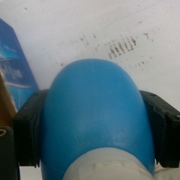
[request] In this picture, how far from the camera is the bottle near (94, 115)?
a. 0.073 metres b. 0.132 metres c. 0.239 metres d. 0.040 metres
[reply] a.
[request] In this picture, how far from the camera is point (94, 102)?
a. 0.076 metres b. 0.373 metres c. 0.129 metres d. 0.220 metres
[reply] a.
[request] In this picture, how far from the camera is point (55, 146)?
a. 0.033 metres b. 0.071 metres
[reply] b.
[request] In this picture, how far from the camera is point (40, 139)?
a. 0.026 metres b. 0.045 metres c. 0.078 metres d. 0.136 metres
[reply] c.
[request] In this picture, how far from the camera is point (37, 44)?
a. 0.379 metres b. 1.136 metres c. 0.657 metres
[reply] a.
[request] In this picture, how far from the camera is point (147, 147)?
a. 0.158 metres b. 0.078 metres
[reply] b.
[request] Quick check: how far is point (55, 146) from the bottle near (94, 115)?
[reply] 0.022 metres
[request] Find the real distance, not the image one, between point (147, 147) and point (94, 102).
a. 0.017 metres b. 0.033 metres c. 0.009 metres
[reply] b.
